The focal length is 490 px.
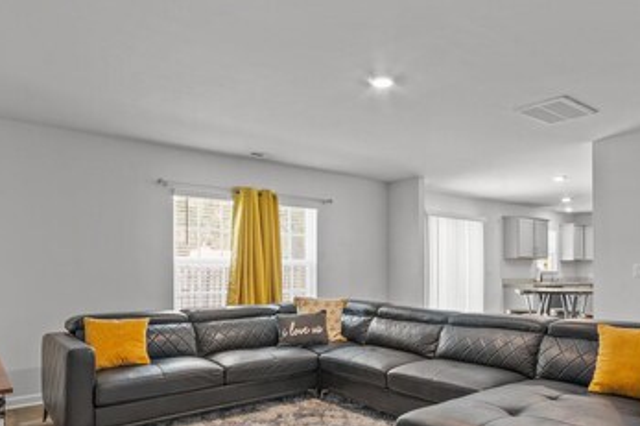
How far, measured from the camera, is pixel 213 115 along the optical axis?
13.9ft

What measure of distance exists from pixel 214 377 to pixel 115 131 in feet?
8.14

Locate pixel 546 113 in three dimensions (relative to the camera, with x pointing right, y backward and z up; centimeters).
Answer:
(184, -386, 79)

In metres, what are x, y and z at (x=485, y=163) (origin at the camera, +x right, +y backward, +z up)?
(2.02, -5.81, 0.58)

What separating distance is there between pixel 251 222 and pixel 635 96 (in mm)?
3860

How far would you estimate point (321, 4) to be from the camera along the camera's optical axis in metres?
2.45

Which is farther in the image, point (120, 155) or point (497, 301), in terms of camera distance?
point (497, 301)

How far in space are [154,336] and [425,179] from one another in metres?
4.20

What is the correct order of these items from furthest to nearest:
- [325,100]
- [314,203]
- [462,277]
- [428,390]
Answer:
[462,277], [314,203], [325,100], [428,390]

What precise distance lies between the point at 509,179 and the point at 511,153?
1.57m

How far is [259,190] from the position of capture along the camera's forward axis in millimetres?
5757

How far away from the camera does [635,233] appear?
426cm

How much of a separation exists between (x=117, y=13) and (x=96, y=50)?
0.52m

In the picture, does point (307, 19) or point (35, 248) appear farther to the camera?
point (35, 248)

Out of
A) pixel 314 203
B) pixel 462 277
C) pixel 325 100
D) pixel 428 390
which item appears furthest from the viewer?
pixel 462 277

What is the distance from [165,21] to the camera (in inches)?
106

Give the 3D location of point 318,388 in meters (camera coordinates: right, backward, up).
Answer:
(0.00, -4.26, -1.57)

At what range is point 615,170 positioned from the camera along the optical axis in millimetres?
4466

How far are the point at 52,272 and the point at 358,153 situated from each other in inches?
125

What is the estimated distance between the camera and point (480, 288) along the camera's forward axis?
27.9ft

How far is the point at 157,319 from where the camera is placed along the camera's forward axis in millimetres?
4172

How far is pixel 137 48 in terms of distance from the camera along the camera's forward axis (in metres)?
3.04

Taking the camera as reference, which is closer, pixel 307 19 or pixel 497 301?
pixel 307 19
